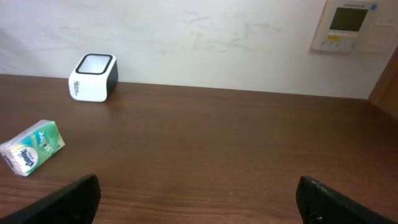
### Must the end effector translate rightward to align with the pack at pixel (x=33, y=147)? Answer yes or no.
No.

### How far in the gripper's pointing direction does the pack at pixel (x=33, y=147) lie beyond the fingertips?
That'd be 16.9 cm.

